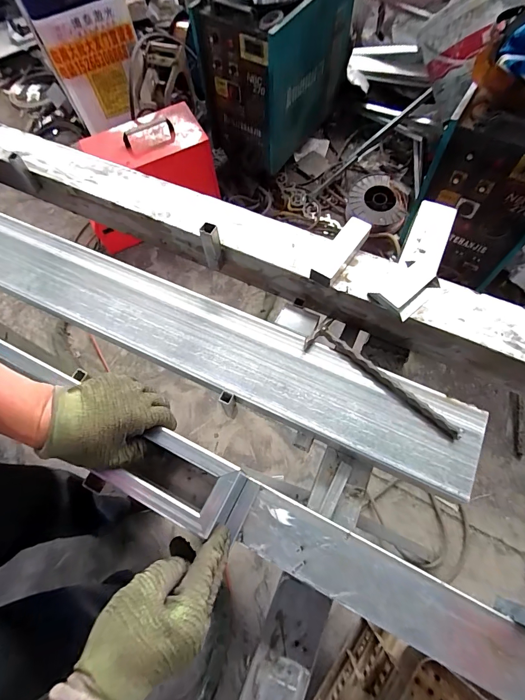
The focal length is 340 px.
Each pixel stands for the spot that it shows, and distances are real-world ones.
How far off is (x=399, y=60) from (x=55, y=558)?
95.31 inches

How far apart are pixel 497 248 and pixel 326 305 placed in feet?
2.736

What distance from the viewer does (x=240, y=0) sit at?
1126mm

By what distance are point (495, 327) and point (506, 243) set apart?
2.420ft

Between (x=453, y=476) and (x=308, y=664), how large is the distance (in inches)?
12.97

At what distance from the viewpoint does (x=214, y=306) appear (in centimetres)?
64.7

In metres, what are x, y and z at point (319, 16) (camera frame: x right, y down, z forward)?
(0.209, -1.227, 1.267)

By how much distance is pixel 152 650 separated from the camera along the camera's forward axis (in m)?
0.277

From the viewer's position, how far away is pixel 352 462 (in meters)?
0.578

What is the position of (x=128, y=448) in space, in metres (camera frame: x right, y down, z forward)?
(-0.154, 0.114, 0.398)

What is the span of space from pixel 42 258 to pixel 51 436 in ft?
1.629

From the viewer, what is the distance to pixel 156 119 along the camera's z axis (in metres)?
1.341

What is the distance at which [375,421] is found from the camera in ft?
1.791

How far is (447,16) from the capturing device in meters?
1.211

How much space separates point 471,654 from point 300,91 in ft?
5.769

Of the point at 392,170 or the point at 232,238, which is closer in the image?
the point at 232,238

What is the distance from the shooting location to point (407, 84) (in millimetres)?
1583

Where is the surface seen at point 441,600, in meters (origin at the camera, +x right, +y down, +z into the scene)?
(0.214, 0.301, 0.414)

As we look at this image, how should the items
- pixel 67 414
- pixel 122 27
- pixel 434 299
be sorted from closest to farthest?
pixel 67 414, pixel 434 299, pixel 122 27

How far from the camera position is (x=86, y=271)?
68.1 centimetres

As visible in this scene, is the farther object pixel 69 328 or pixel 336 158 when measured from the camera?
pixel 336 158

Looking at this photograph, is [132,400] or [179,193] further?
[179,193]

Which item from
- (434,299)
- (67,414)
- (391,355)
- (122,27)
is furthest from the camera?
(122,27)
